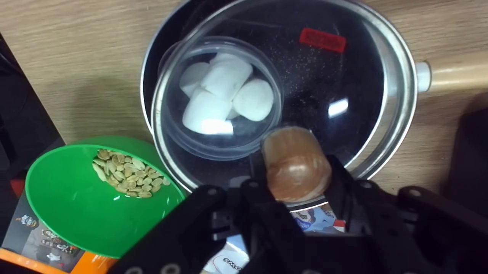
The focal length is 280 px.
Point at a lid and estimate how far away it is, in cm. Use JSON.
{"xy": [309, 95], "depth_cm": 19.9}
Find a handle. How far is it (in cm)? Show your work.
Location: (459, 73)
Edge pixels: (451, 57), (454, 90)
Span in pixels = sqrt((454 - 451)^2 + (90 - 57)^2) = 33 px
Physical span: about 2.3 cm
Distance = focal length * physical span / span in pixels = 280 * 2.3 / 33 = 19.5 cm
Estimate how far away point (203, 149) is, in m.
0.206
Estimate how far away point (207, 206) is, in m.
0.108
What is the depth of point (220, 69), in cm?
18.9
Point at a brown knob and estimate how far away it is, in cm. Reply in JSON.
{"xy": [298, 173], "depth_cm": 14.8}
